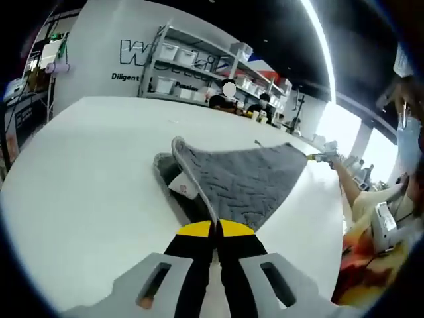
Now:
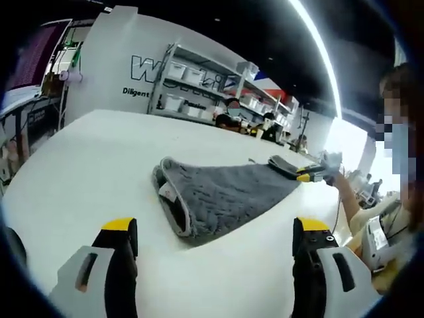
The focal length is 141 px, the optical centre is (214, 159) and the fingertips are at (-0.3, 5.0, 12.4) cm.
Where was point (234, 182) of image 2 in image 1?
[248, 170]
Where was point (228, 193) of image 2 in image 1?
[246, 184]
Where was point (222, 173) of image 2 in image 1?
[234, 159]
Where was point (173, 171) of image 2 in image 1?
[185, 156]
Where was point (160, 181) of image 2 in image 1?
[168, 173]
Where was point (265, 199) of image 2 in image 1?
[282, 187]
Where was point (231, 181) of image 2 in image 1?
[245, 168]
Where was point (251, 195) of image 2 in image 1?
[267, 184]
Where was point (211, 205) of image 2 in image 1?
[231, 200]
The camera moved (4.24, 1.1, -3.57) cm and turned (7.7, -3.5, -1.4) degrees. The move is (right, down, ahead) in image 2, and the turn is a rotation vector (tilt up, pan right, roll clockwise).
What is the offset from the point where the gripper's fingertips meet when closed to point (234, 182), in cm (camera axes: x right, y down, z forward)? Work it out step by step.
In image 1: (248, 170)
Lens distortion: small
Without the rotation = (248, 170) rotated by (-7.7, 3.5, 1.4) degrees = (258, 191)
Disparity in x = 258 - 234 = 24 px
Pixels from centre = 258 - 214 = 44 px
Depth = (focal length × move right - pixels from centre × move ahead) / disparity = (141 × 4.24 - 44 × (-3.57)) / 24 = (597.84 - (-157.08)) / 24 = 754.92 / 24 = 31.5 cm
Right of the camera ≈ 4.7 cm
Down from the camera ≈ 5.3 cm
From the fingertips = (right, down, depth) - fingertips = (4.7, 5.3, 31.5) - (-0.3, 5.0, 12.4) = (5.0, 0.3, 19.1) cm
Between the fingers? no
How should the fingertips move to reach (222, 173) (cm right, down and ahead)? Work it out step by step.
In image 1: (234, 159)
Lens distortion: small
Without the rotation = (234, 159) rotated by (-7.7, 3.5, 1.4) degrees = (243, 179)
Disparity in x = 243 - 222 = 21 px
Pixels from centre = 243 - 214 = 29 px
Depth = (focal length × move right - pixels from centre × move ahead) / disparity = (141 × 4.24 - 29 × (-3.57)) / 21 = (597.84 - (-103.53)) / 21 = 701.37 / 21 = 33.4 cm
Right of the camera = (x - centre x) × depth / focal length = (222 - 214) × 33.4 / 141 = 1.9 cm
Down from the camera = (y - centre y) × depth / focal length = (173 - 159) × 33.4 / 141 = 3.3 cm
From the fingertips = (right, down, depth) - fingertips = (1.9, 3.3, 33.4) - (-0.3, 5.0, 12.4) = (2.2, -1.7, 21.0) cm
Between the fingers? no
